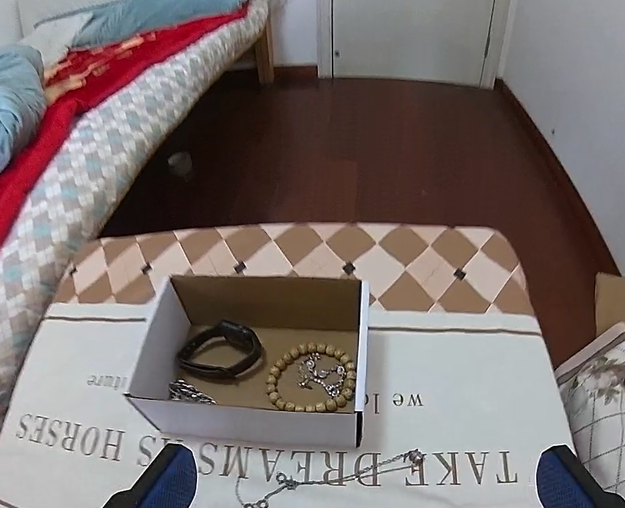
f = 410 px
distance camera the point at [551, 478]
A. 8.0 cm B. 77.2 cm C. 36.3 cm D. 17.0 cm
A
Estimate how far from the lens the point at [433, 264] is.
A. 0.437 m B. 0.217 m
A
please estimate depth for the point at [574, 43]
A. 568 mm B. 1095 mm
B
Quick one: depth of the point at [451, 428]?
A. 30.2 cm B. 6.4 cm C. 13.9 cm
A
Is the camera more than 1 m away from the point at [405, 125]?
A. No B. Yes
B
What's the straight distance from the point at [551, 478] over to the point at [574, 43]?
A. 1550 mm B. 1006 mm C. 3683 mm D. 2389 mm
A
